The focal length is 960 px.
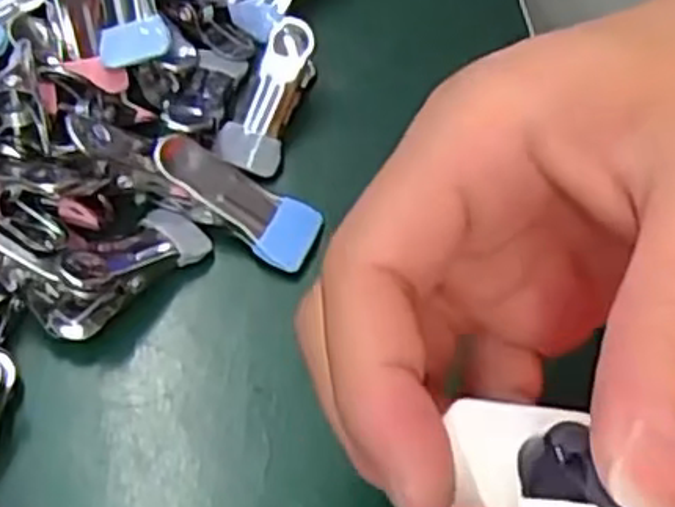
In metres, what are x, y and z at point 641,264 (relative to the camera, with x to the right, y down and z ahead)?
(0.050, 0.002, 0.158)

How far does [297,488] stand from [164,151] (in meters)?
0.10

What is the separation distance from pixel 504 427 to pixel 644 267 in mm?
37

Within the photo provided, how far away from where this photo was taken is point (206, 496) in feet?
0.85

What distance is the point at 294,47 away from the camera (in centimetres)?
30.2

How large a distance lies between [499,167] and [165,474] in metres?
0.14

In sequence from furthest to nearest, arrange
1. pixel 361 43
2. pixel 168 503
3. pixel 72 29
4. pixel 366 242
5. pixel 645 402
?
pixel 361 43
pixel 72 29
pixel 168 503
pixel 366 242
pixel 645 402

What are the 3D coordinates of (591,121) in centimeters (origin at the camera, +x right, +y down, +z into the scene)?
(4.6, -2.4, 17.6)

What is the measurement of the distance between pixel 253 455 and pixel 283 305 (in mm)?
47

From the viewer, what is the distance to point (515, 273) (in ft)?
0.67

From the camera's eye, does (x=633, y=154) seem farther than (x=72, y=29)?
No

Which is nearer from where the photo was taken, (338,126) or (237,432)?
(237,432)

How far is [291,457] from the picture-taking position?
0.26m

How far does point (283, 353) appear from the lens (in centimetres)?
27.9

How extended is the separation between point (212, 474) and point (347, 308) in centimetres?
11.2

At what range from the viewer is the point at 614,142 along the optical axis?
17.7 cm

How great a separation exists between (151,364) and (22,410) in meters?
0.04

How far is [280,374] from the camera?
10.89 inches

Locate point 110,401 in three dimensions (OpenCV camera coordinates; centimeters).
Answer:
(-6.4, 4.2, 27.0)

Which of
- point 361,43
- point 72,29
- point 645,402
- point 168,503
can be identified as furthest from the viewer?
point 361,43

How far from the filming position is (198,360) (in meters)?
0.28

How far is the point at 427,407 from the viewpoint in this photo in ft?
0.53

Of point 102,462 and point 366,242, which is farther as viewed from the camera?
point 102,462
